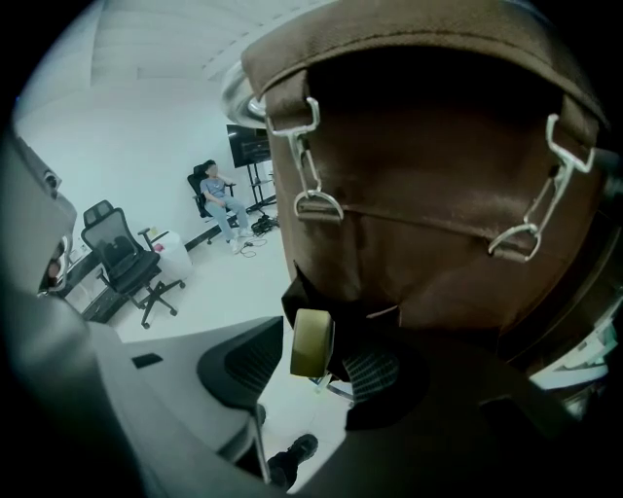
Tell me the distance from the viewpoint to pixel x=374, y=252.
10.0 cm.
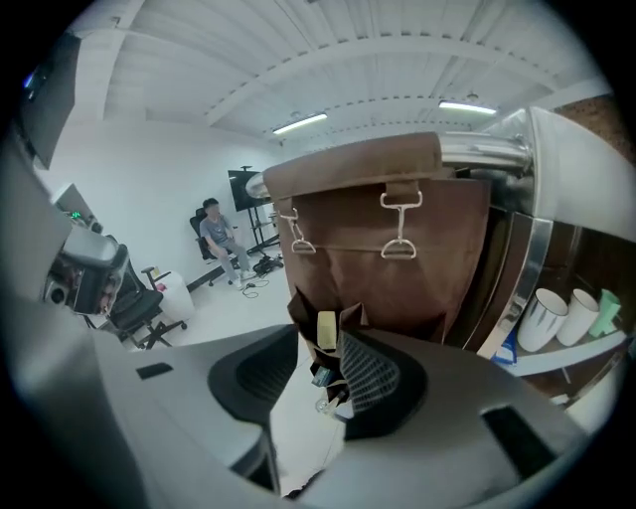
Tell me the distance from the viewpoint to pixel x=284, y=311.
160.4 cm.
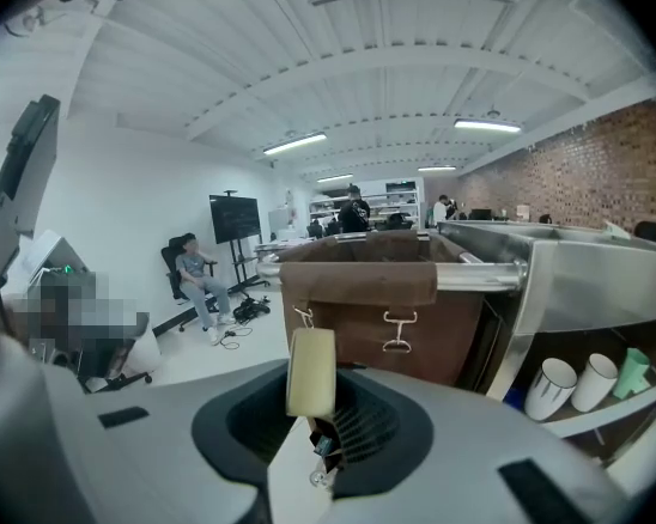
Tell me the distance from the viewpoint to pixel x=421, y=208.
436.4 cm.
